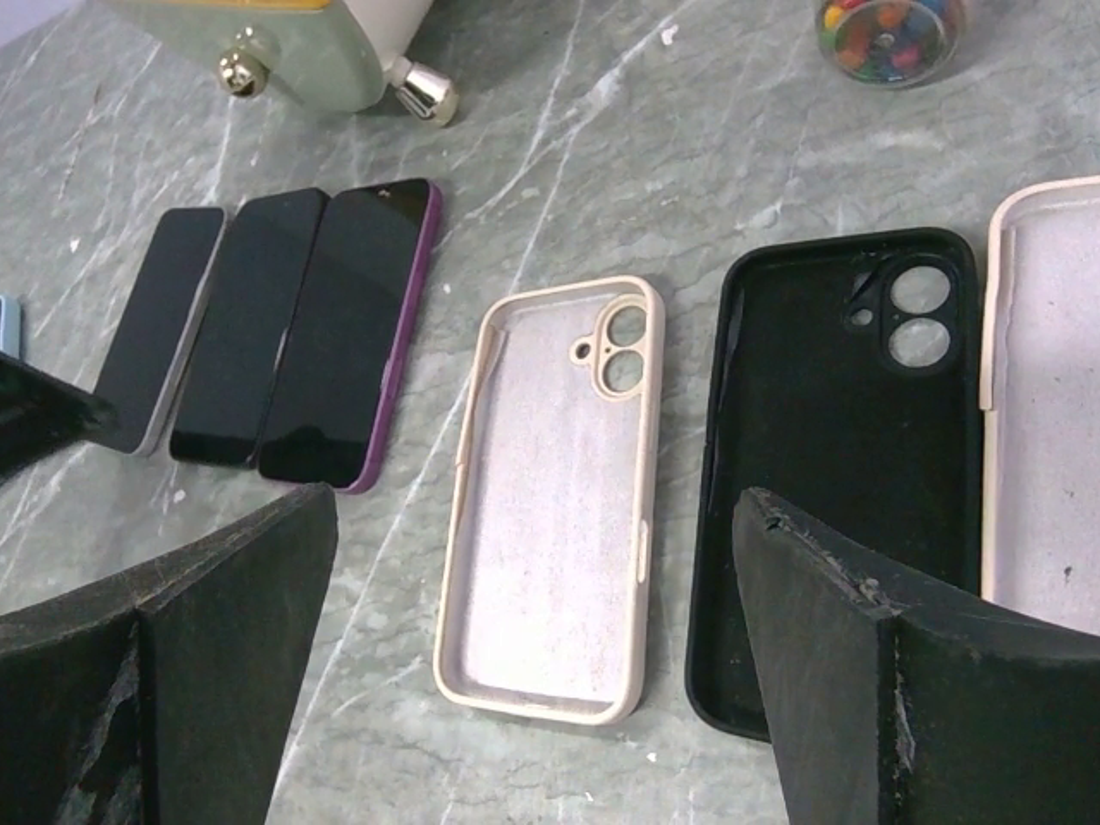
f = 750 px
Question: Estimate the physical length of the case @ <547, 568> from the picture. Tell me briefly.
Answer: The actual length of the case @ <547, 568> is close to 6.1 inches.

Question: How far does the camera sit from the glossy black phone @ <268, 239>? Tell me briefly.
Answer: The glossy black phone @ <268, 239> sits 15.2 inches from the camera.

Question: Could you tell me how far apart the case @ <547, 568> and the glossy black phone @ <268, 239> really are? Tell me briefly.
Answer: As the crow flies, the case @ <547, 568> to the glossy black phone @ <268, 239> is 9.5 inches.

